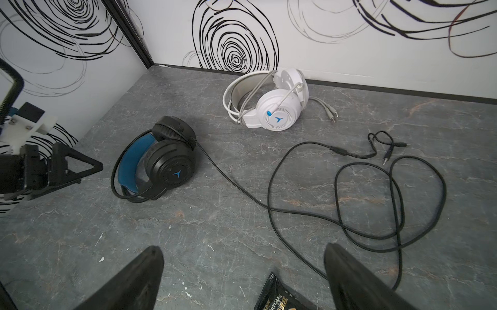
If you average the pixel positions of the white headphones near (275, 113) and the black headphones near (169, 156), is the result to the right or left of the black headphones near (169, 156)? right
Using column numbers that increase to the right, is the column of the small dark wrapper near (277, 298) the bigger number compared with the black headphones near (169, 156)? yes
